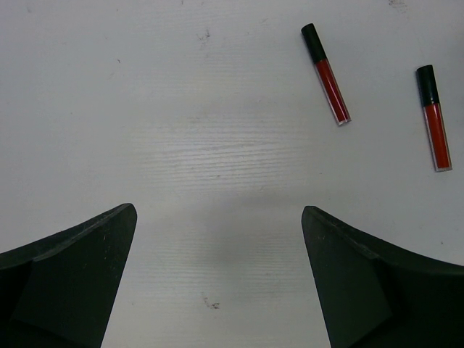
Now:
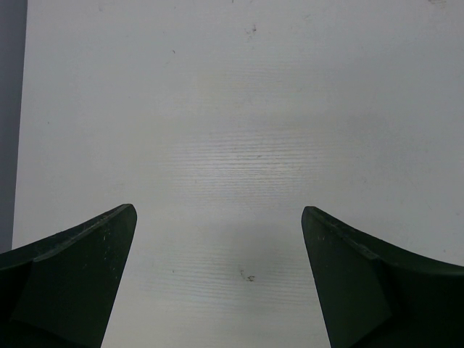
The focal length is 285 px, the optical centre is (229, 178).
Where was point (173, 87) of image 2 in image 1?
[120, 101]
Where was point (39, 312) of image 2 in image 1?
on the gripper
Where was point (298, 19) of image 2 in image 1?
[255, 23]
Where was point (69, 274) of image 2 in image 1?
on the gripper
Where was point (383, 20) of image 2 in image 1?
[345, 25]
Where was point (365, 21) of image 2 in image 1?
[325, 26]
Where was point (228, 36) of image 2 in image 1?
[178, 43]
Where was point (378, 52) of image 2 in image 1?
[340, 60]
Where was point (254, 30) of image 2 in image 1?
[208, 35]
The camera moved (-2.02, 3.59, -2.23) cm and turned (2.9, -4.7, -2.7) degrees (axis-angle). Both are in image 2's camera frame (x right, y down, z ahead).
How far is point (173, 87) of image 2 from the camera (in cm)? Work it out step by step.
In image 1: (120, 101)
Lens distortion: small
With the camera's turn undone = (120, 101) rotated by (-2.9, 4.7, 2.7) degrees = (150, 114)
Shift in y = 114 - 87 = 27 px
Pixels from centre = 114 - 178 = -64 px
Depth = (focal length × move down - pixels from centre × move ahead) / shift = (285 × 3.59 - (-64) × (-2.23)) / 27 = (1023.15 - 142.72) / 27 = 880.43 / 27 = 32.6 cm
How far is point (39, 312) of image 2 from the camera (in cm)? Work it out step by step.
In image 1: it moves with the camera, so can't triangulate
Depth ≈ 7.5 cm
